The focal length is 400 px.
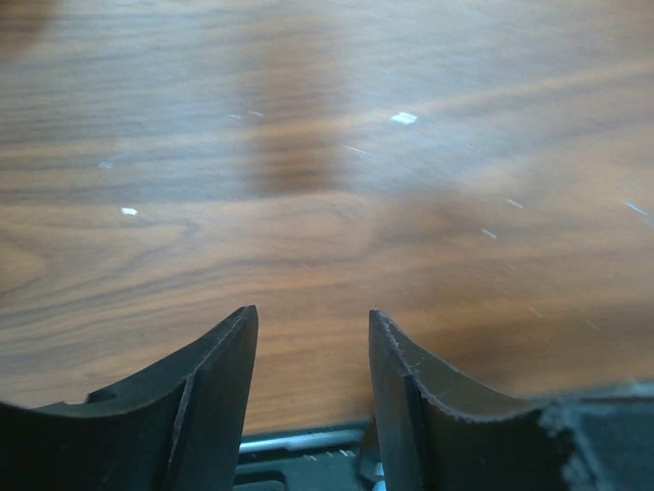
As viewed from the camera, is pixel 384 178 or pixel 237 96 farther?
pixel 384 178

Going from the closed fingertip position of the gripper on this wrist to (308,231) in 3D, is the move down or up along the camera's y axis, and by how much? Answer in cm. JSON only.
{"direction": "up", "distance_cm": 3.4}

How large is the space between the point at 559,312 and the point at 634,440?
27.8 centimetres

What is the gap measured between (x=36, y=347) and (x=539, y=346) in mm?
342

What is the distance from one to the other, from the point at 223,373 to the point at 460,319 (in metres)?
0.21

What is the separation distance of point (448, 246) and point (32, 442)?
0.22 metres

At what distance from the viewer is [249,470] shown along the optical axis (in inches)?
13.08

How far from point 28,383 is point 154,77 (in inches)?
8.85

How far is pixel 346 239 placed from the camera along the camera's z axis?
0.23m

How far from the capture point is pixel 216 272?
234mm

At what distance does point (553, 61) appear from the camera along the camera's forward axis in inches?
7.57

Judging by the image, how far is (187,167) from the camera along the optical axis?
0.663 feet

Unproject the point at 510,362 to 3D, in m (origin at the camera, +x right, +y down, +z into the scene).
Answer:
(0.132, 0.085, 0.295)

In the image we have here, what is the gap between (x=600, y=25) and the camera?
0.19m

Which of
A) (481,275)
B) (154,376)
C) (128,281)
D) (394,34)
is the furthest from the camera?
(481,275)

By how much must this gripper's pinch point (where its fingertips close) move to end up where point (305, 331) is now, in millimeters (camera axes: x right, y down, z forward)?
(-11, 30, 114)

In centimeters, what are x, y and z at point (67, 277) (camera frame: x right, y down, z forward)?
(-15.3, 1.7, 22.7)

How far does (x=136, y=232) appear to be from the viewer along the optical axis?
0.712 feet

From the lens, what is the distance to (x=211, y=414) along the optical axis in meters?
0.09

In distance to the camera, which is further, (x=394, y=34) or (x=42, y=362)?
(x=42, y=362)

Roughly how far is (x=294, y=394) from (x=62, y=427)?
26.3 cm

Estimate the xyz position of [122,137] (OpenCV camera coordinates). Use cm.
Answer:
(-10.3, -5.4, 19.2)

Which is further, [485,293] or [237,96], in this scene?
[485,293]

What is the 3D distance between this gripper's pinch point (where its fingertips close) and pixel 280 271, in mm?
93

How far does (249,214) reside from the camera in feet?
0.71

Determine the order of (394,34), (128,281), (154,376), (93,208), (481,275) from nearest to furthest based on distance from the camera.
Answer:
(154,376) → (394,34) → (93,208) → (128,281) → (481,275)

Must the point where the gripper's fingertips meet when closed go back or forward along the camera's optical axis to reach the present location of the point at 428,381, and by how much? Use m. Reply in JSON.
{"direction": "back", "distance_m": 0.066}
